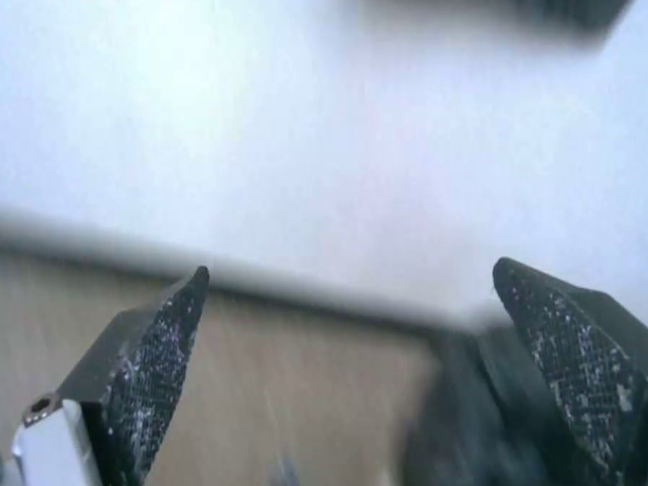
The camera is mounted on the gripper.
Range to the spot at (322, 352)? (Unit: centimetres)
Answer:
56.8 centimeters, roughly.
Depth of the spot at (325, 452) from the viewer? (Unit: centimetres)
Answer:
About 48.4 centimeters.
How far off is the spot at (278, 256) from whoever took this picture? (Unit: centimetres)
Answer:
51.4 centimeters from the camera.
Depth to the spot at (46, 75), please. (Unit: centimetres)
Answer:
About 36.4 centimeters from the camera.
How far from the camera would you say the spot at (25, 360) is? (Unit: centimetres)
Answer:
Close to 42.6 centimeters.
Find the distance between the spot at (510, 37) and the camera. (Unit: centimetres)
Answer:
Maybe 36.4 centimeters.
